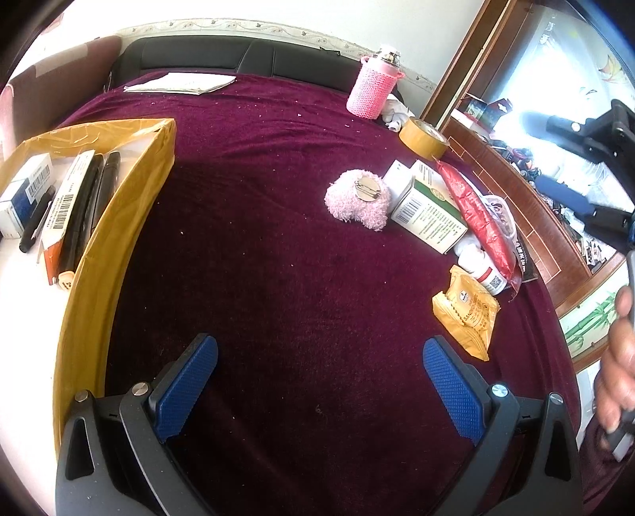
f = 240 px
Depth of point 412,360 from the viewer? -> 14.3 cm or so.
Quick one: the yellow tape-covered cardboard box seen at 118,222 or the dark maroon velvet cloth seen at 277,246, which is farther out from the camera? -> The dark maroon velvet cloth is further.
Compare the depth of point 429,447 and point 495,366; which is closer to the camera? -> I'd say point 429,447.
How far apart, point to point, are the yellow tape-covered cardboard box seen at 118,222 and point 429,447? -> Roughly 22.0 cm.
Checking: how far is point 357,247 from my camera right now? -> About 18.8 cm from the camera.
